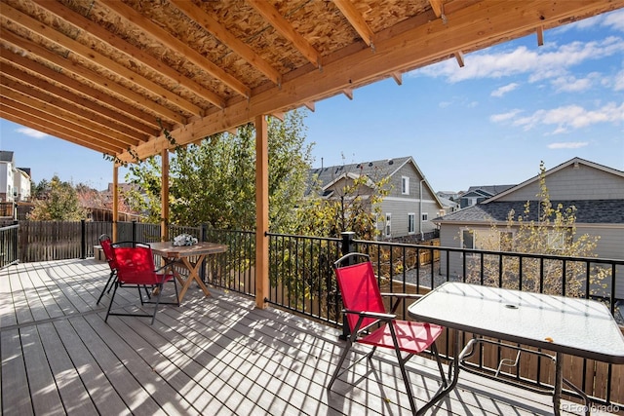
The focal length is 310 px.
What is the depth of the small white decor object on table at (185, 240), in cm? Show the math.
Opposite edges: (172, 239), (198, 239)
Real size ≈ 36.6 cm
Size in pixels = 198 - 172 = 26 px
Depth = focal length × real size / size in pixels = 310 × 36.6 / 26 = 436.4 cm
